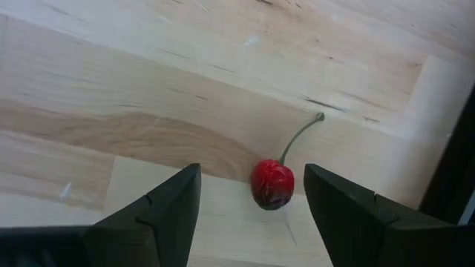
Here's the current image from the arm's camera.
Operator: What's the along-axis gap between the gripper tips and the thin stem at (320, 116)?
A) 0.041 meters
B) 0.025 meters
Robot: B)
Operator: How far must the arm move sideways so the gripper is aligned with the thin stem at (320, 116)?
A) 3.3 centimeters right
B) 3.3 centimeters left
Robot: A)
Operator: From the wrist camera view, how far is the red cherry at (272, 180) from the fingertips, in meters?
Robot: 0.009 meters
